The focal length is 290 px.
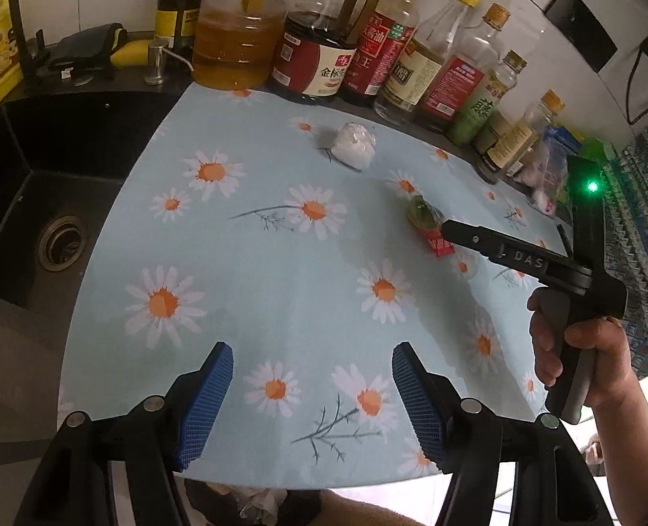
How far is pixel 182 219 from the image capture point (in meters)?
0.225

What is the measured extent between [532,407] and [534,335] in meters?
0.137

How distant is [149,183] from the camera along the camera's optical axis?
0.228 metres

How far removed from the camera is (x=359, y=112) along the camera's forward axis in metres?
0.382

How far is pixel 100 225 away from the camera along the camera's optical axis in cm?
38.1

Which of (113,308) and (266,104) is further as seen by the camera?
(266,104)

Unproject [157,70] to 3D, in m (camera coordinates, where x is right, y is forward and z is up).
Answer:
(-0.219, 0.281, 0.263)

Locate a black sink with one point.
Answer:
(30,186)

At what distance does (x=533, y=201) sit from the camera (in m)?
0.454

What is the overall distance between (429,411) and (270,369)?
0.141 metres

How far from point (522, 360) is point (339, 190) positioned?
29.6 centimetres

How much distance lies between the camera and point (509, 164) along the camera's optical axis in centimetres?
38.0

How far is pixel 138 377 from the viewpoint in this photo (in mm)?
161

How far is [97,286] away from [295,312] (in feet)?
0.526

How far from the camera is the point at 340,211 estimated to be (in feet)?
0.926

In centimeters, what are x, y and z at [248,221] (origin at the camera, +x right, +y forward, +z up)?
(-6.5, 24.5, 3.7)

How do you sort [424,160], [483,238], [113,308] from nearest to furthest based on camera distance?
[113,308] → [483,238] → [424,160]

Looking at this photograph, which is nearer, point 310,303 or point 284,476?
point 284,476
